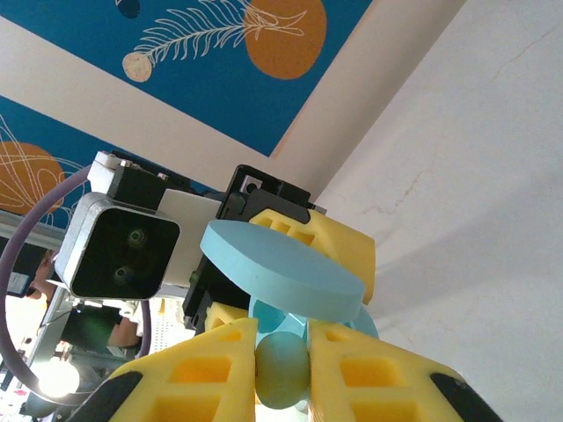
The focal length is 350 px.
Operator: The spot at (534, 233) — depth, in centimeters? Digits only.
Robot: 38.8
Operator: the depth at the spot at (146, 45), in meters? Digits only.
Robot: 0.592
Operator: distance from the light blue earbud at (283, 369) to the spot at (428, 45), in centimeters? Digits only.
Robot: 79.1
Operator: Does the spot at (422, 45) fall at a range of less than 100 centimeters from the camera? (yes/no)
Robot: Yes
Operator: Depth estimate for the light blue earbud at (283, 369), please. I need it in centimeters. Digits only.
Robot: 8.1
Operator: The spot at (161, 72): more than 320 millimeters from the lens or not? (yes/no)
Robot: Yes
